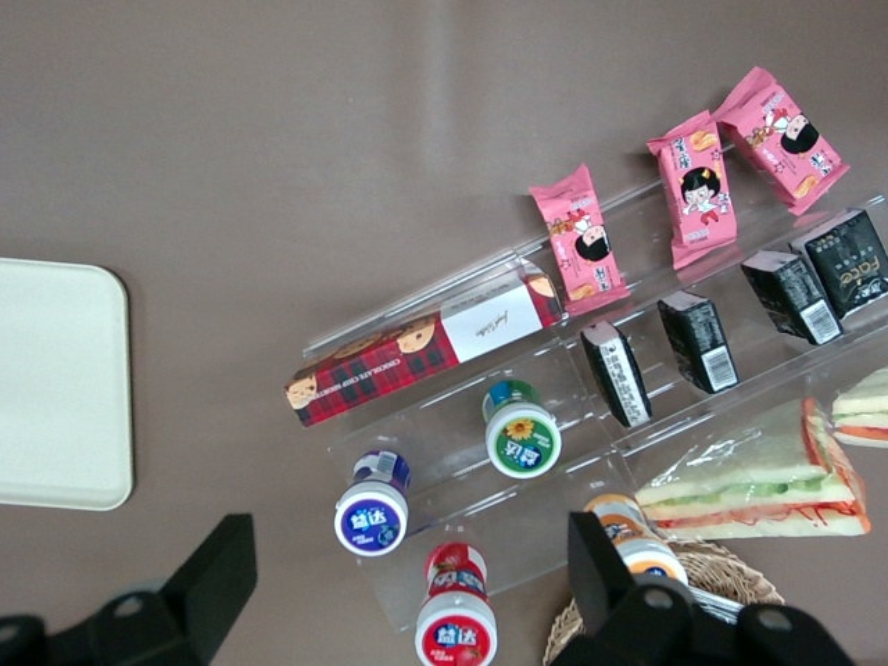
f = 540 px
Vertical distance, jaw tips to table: 0.40 meters
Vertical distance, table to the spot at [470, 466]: 0.02 meters
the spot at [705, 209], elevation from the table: 0.07 meters
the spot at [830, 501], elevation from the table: 0.25 meters
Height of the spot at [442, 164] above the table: 0.00 meters
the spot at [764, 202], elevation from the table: 0.02 meters
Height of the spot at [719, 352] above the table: 0.14 meters
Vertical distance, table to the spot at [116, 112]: 0.00 meters
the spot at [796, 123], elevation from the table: 0.07 meters
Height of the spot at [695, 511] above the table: 0.19 meters
